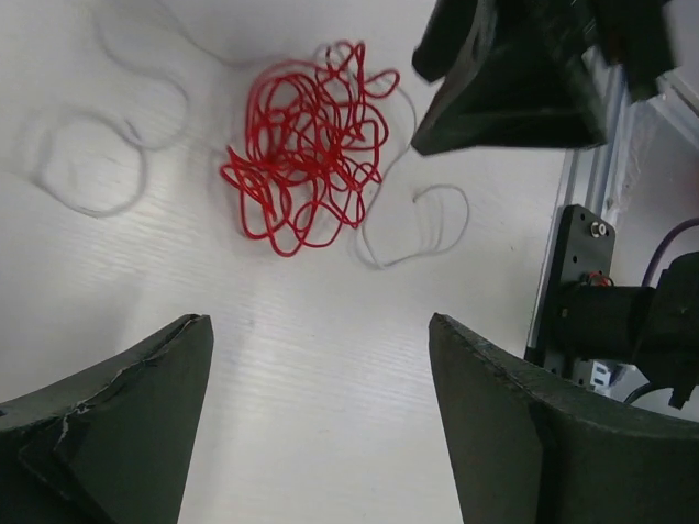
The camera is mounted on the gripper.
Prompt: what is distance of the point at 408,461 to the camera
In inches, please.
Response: ~12.9 in

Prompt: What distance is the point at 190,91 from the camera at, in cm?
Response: ~25.3 cm

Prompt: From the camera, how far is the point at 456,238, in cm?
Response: ~35.7 cm

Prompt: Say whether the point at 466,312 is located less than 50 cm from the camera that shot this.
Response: Yes

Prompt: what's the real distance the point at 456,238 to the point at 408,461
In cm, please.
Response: ~16.2 cm

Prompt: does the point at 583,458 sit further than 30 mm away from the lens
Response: Yes

